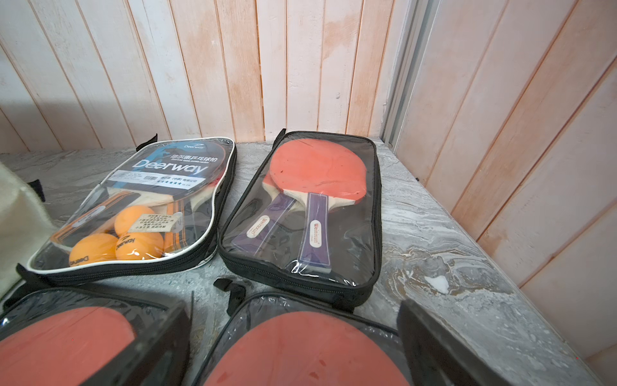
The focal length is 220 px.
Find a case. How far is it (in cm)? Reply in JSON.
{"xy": [311, 252], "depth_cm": 21.4}
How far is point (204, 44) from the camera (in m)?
0.390
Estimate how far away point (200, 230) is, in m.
0.231
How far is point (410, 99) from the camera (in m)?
0.446
